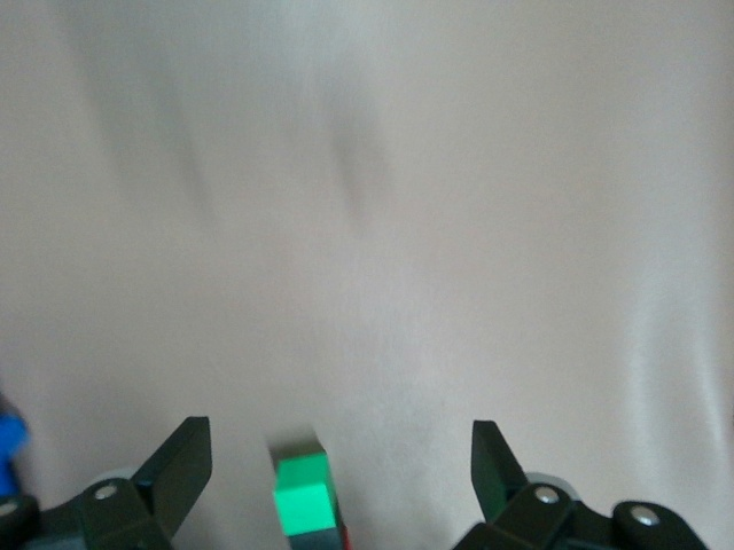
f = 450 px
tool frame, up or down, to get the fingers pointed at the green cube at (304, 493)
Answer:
down
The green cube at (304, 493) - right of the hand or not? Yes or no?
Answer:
no
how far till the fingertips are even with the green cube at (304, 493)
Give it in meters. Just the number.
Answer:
0.115
